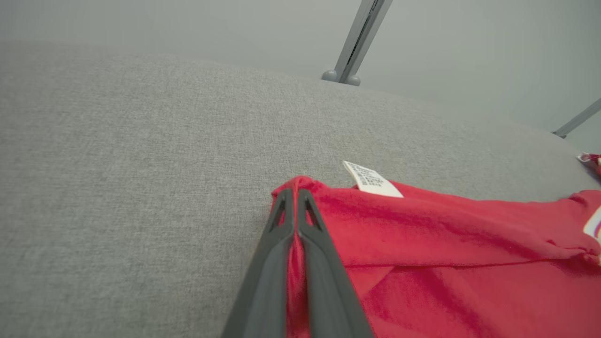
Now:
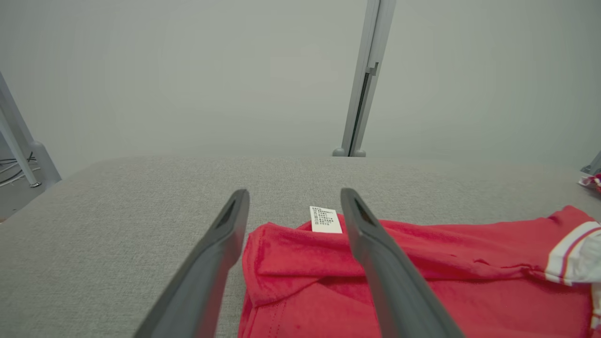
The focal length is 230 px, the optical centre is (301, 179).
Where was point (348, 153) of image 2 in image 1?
[340, 78]
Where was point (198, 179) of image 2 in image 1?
[145, 96]
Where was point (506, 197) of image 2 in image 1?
[531, 169]
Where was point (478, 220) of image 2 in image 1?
[516, 199]
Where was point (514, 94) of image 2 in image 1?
[532, 42]
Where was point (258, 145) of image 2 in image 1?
[228, 48]
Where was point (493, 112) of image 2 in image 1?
[503, 59]
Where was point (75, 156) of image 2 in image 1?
out of view
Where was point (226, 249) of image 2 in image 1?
on the gripper
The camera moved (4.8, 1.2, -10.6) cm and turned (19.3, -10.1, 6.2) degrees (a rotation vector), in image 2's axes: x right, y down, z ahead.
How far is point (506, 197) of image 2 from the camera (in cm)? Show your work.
Same point in image 1: (531, 169)
Lens distortion: too large to triangulate
Depth by eye ≈ 33.8 cm
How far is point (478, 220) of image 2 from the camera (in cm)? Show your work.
Same point in image 1: (516, 199)
Lens distortion: too large to triangulate
Depth by eye ≈ 28.1 cm
